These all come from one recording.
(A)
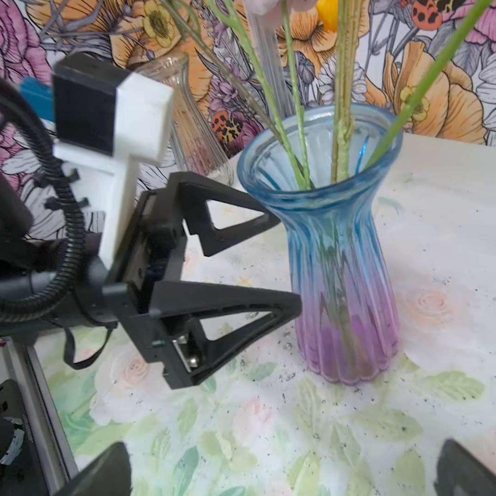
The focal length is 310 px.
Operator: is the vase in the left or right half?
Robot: Right.
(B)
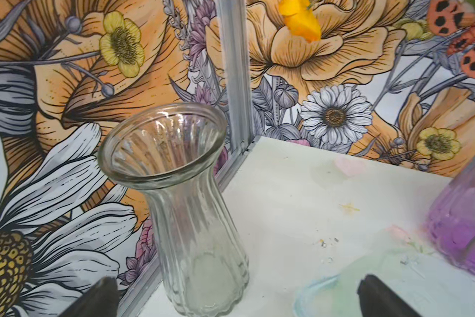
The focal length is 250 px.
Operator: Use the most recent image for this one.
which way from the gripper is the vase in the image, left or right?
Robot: Left.
